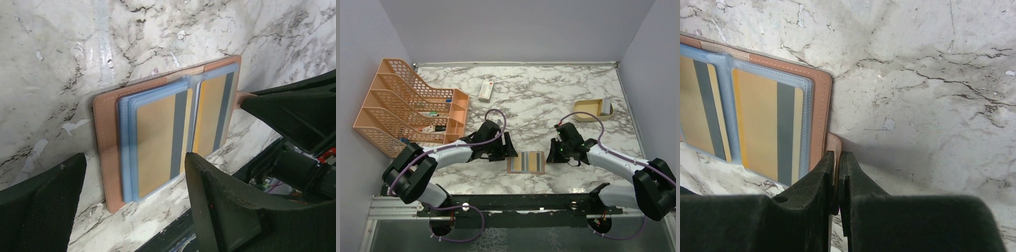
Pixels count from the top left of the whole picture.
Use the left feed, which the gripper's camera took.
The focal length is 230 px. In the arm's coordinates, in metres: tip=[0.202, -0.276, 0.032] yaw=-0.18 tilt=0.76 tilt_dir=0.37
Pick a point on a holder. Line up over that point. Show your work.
Holder: at (105, 141)
Spot straight below the gripper: (122, 147)
Offset right in the picture ≈ -0.010 m
Offset up in the picture ≈ 0.007 m
Picture right, in the arm's axes = (cos(yaw), sin(yaw)) = (cos(-0.18), sin(-0.18)) = (0.984, -0.179)
Picture up, in the arm's axes = (-sin(yaw), cos(yaw)) = (0.179, 0.984)
Move = offset right · picture right + offset up · picture up = -0.010 · (0.984, -0.179) + 0.007 · (0.179, 0.984) = (-0.009, 0.009) m
New position = tip + move = (0.202, -0.276) + (-0.009, 0.009) = (0.193, -0.267) m
Length of the move = √((-0.009)² + 0.009²) = 0.013 m
Lined up to begin with (within 0.02 m)? 0.013 < 0.02, so yes
